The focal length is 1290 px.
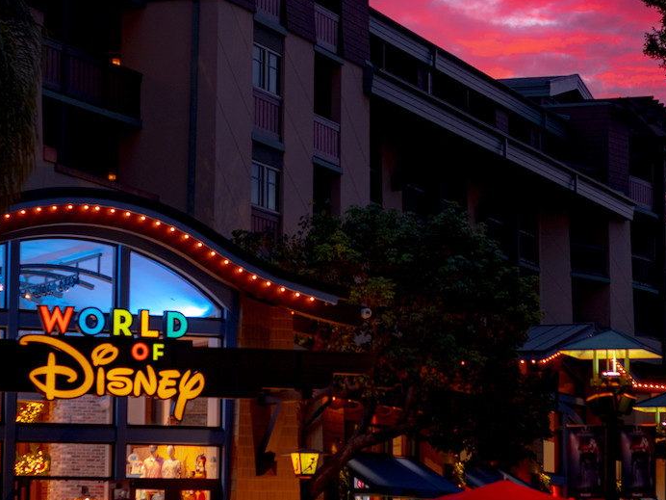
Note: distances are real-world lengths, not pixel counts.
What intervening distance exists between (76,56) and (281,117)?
17.3ft

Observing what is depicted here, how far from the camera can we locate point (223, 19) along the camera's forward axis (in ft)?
96.5

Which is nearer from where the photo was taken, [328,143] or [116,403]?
[116,403]

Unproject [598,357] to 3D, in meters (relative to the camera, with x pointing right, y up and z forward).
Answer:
(4.17, -1.70, 20.08)

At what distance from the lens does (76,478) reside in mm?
21891

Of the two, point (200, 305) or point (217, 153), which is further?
point (217, 153)

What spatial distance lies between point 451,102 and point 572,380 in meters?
9.69

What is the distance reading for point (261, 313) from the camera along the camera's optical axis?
2340 cm

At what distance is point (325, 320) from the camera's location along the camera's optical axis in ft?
75.4

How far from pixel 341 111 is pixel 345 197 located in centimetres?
224

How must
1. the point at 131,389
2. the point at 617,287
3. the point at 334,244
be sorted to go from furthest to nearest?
the point at 617,287, the point at 334,244, the point at 131,389

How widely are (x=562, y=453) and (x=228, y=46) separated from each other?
1838 cm

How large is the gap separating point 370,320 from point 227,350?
4.35m

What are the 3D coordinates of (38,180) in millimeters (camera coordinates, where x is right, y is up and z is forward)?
(-5635, 1329, 25124)

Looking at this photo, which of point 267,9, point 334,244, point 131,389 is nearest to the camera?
point 131,389

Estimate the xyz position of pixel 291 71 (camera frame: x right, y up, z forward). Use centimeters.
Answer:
(-101, 433, 3144)

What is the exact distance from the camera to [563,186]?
4221 centimetres

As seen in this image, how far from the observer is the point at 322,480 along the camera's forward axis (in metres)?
24.0

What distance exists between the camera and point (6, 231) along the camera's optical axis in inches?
832

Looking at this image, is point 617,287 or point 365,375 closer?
point 365,375

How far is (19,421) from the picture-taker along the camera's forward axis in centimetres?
2176

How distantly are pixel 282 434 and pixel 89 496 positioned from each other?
3.49 meters

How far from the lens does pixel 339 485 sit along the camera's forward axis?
2792 centimetres
